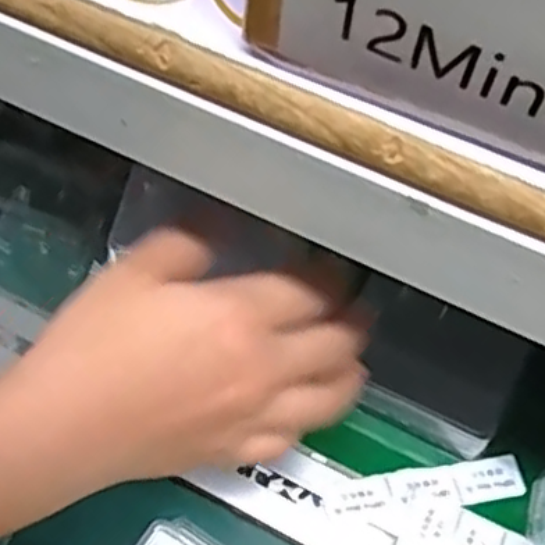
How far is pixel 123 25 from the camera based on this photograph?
234 mm

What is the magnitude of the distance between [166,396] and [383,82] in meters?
0.135

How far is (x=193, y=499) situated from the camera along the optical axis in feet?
1.287

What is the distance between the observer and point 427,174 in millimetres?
221

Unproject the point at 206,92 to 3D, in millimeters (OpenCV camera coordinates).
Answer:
(-18, -48, 236)

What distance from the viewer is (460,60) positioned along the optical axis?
7.67 inches

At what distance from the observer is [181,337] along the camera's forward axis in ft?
0.980

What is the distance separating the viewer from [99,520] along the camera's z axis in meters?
0.383

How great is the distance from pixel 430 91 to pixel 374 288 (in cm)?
24.0

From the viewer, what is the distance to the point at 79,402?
27.8 centimetres

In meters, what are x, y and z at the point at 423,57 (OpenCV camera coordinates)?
(0.033, -0.047, 0.199)

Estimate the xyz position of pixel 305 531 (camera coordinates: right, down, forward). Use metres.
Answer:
(0.015, 0.121, 0.393)

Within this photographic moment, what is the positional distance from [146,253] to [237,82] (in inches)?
4.16

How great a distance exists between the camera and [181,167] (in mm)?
274

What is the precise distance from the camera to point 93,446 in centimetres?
28.4
